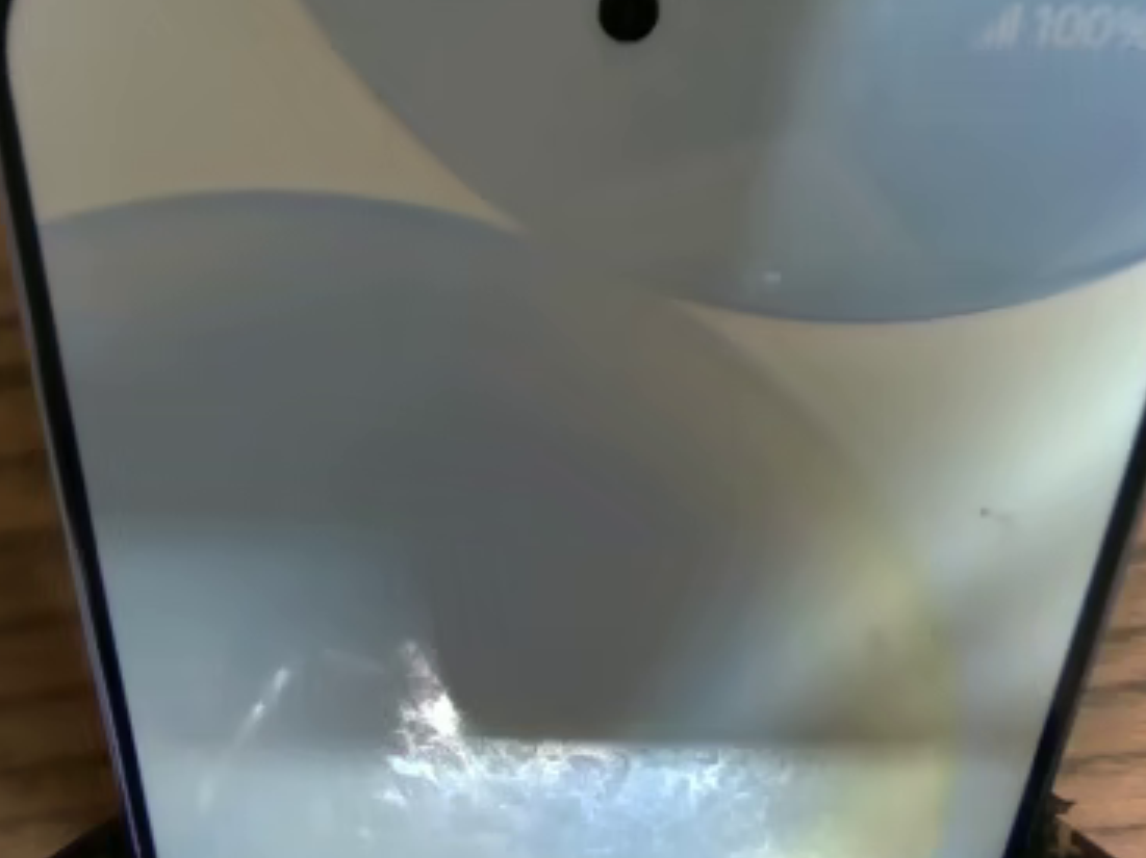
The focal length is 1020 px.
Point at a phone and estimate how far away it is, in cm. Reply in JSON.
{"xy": [626, 513], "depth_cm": 6.9}
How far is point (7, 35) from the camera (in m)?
0.056
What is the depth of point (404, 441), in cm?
6.7
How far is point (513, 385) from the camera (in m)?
0.065
